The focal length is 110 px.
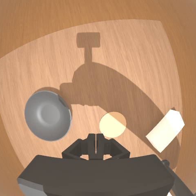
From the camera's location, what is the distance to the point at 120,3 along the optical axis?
91.0 centimetres

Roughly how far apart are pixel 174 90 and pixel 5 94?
720 millimetres

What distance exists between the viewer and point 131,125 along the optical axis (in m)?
0.37

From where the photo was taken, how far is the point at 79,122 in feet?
1.16

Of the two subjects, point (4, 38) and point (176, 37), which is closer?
point (4, 38)

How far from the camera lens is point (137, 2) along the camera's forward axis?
3.015ft

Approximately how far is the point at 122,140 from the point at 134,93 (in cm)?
18.2

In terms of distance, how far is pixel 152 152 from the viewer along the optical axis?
15.30 inches

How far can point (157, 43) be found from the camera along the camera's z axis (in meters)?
0.35

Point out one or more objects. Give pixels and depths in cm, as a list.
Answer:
- box [165,130]: 32.1 cm
- coaster [112,124]: 35.8 cm
- bowl [47,116]: 34.0 cm

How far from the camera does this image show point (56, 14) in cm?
87.6

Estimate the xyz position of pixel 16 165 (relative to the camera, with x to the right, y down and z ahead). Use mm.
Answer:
(-1198, 1003, 991)

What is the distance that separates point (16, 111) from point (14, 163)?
4.703ft

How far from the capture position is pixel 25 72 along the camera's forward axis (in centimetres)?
32.4

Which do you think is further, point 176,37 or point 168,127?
point 176,37

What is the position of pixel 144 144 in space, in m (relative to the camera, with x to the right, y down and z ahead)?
(0.193, 0.191, 0.380)

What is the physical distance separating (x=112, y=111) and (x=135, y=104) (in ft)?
0.30

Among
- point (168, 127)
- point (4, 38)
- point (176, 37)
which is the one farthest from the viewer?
point (176, 37)
